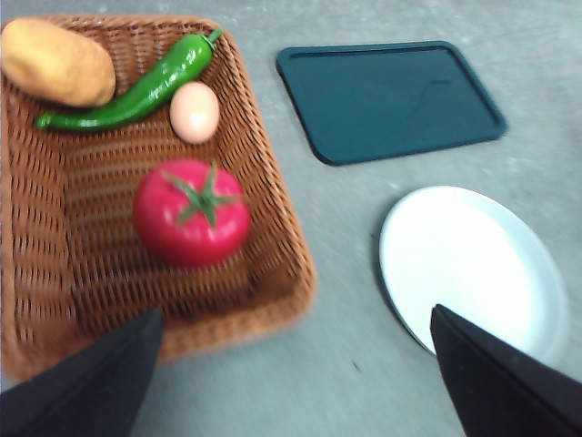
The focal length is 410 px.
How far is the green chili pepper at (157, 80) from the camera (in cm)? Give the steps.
Real span ≈ 14.5 cm
Edges: (67, 130), (215, 49)
Apparent span = √((215 - 67)² + (130 - 49)²) = 169 px
Depth = focal length × real span / apparent span = 410 × 14.5 / 169 = 35.2 cm
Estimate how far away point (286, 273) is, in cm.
30.4
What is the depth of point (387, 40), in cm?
55.1
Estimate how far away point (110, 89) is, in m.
0.351
